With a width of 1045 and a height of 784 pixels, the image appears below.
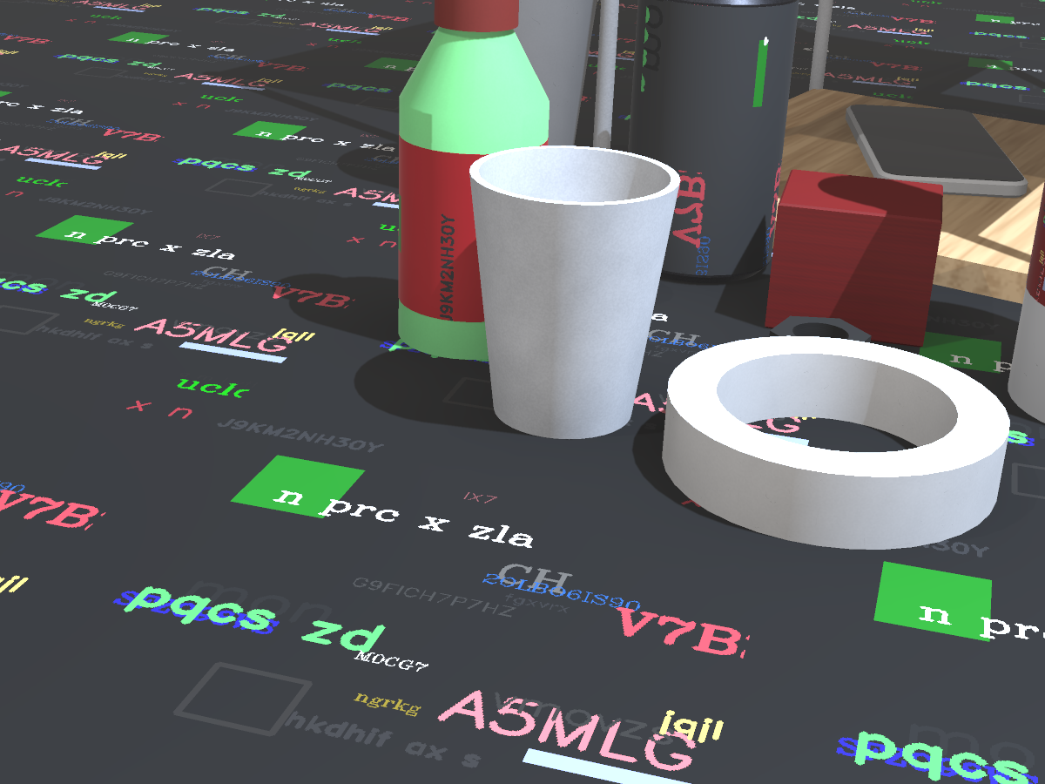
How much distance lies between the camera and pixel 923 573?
17.21 inches

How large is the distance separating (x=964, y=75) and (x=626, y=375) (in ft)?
2.138

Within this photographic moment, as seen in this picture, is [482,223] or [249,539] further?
[482,223]

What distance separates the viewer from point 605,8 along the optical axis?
0.701m

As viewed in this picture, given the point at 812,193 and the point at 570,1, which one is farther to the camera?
the point at 570,1

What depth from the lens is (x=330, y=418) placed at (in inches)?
20.35

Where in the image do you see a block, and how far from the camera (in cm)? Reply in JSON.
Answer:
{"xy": [856, 253], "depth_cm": 58.6}

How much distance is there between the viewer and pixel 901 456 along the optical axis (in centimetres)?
45.1

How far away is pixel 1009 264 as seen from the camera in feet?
2.131

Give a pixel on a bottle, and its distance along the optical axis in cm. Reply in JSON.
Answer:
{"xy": [439, 144], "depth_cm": 53.7}

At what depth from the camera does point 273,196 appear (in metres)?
0.744

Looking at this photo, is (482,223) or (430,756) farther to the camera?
(482,223)

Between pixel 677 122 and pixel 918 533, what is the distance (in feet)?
0.781

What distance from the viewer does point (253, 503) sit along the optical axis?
1.512 feet

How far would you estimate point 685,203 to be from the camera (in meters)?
0.636

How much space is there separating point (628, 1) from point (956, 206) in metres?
0.615

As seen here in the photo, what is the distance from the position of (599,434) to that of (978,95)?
600 mm

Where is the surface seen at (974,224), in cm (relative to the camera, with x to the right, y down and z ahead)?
(20.7, -7.7, 70.0)

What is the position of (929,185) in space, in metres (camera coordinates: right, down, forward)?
(0.164, -0.083, 0.616)
